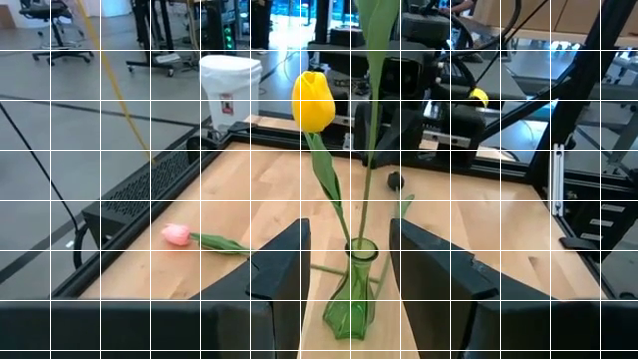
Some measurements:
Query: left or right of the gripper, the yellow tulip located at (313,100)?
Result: With the gripper as reference, the yellow tulip located at (313,100) sits to the left.
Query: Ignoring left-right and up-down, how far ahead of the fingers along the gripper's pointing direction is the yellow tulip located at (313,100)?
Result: Along the tool axis, the yellow tulip located at (313,100) sits beyond the tool tip by 13.6 centimetres.
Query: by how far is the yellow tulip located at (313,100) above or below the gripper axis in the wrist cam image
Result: In the tool frame, the up-or-down offset from the tool line to the yellow tulip located at (313,100) is 3.2 centimetres up.
